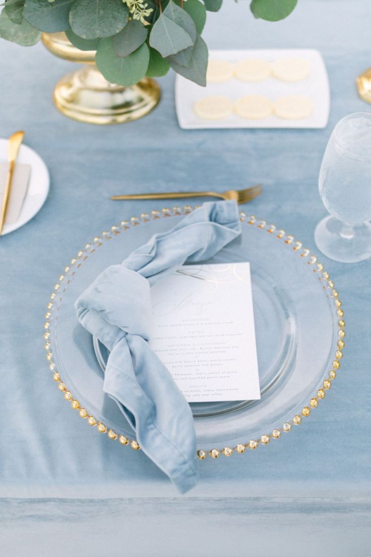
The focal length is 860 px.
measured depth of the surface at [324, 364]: 0.916 meters.
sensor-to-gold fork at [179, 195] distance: 1.101 meters.
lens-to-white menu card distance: 0.957 meters.
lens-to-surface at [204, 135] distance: 1.192 meters.
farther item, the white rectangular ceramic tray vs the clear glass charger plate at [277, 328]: The white rectangular ceramic tray.
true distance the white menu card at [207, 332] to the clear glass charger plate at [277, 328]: 0.078 meters.
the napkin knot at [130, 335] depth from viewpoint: 0.921 meters.
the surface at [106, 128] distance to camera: 1.205 meters.
